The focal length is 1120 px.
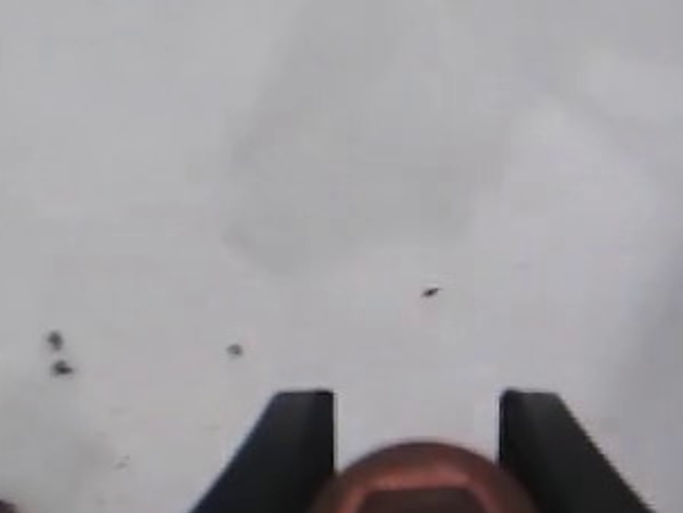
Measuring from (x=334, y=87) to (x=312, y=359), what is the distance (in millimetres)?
95

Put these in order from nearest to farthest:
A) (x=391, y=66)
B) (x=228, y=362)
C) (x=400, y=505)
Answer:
(x=400, y=505) < (x=228, y=362) < (x=391, y=66)

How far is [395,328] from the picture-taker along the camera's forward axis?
0.304 metres

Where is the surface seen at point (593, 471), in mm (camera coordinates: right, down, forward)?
(22, 18, 97)

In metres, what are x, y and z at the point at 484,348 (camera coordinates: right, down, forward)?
(0.040, 0.025, 0.310)

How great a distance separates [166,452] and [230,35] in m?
0.134

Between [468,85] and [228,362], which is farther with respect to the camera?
[468,85]

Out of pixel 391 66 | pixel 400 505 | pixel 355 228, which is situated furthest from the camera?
pixel 391 66

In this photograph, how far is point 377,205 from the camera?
12.74 inches

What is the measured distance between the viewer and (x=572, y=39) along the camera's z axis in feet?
1.307

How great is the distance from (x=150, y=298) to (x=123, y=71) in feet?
0.238

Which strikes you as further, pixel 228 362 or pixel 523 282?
pixel 523 282

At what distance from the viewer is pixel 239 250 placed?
0.299 m

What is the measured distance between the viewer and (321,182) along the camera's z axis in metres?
0.320

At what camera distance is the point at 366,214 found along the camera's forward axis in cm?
32.0

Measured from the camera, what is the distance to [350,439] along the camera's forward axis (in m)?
0.282

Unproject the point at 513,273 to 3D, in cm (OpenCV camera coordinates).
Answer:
(5.1, 0.5, 32.9)

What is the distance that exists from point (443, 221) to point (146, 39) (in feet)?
0.334

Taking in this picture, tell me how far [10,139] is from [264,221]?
0.225 ft

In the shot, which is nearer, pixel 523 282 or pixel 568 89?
pixel 523 282

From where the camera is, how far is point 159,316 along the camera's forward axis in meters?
0.281

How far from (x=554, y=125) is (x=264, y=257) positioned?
12.3cm

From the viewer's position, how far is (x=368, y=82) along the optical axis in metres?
0.349
